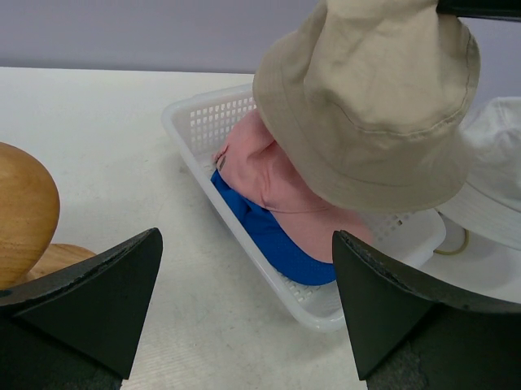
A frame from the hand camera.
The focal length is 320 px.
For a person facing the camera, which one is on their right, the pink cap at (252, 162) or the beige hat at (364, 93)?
the pink cap
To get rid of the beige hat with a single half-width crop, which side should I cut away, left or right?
right
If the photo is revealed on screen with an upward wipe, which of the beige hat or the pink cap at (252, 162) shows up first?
the pink cap
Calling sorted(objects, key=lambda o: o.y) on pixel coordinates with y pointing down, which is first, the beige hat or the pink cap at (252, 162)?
the beige hat
